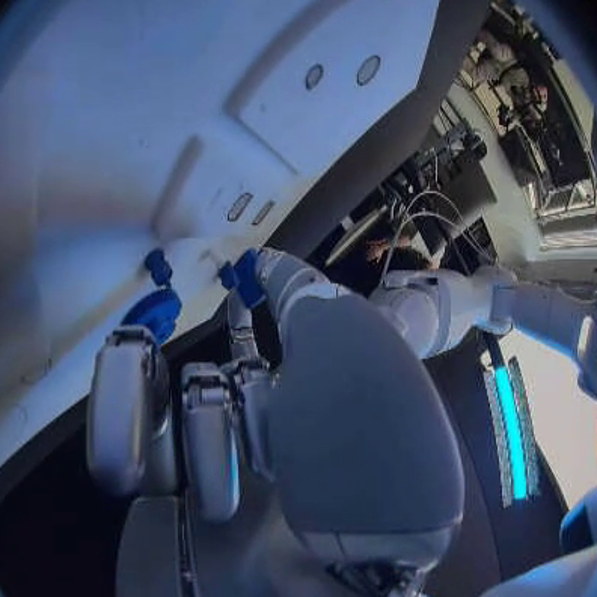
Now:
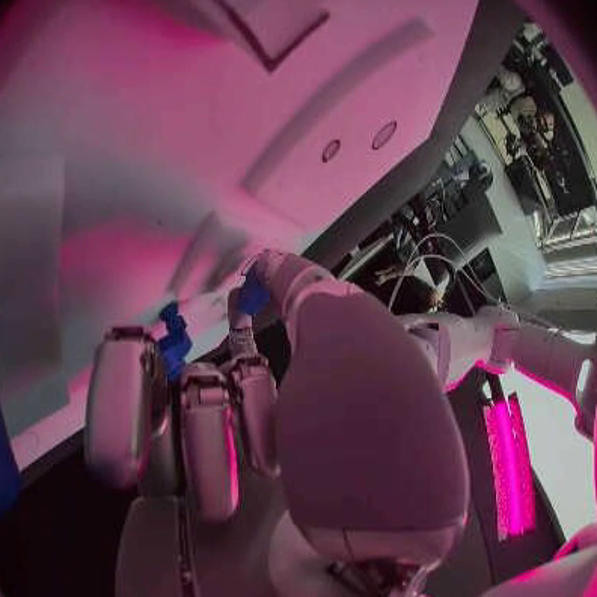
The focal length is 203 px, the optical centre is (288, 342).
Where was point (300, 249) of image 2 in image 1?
[290, 206]
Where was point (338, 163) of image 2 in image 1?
[322, 94]
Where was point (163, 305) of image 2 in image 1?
[147, 251]
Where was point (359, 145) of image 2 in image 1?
[343, 77]
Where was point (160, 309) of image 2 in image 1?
[144, 256]
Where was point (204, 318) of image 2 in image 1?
[193, 274]
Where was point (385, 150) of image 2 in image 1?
[370, 89]
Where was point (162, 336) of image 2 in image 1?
[149, 291]
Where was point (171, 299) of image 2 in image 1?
[155, 244]
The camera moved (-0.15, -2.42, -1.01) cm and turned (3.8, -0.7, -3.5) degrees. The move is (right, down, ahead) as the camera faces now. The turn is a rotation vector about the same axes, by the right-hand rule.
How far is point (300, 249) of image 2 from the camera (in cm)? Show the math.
In image 1: (290, 206)
Lens distortion: too large to triangulate
Depth ≈ 21.6 cm
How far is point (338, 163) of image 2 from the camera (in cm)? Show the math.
In image 1: (322, 94)
Lens distortion: too large to triangulate
Depth ≈ 10.5 cm
